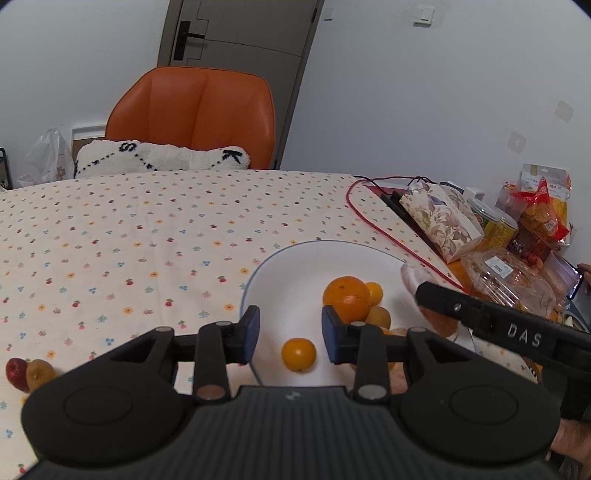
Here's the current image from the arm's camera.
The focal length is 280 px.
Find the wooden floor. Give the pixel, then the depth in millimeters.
This image doesn't seem to have a wooden floor in it.
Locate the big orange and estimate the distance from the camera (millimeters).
(x=346, y=298), 217 mm
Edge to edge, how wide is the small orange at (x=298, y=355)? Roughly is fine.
About 25 mm
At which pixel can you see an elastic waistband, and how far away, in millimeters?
There isn't an elastic waistband in this view.
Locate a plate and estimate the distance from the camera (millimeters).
(x=259, y=275), 213 mm
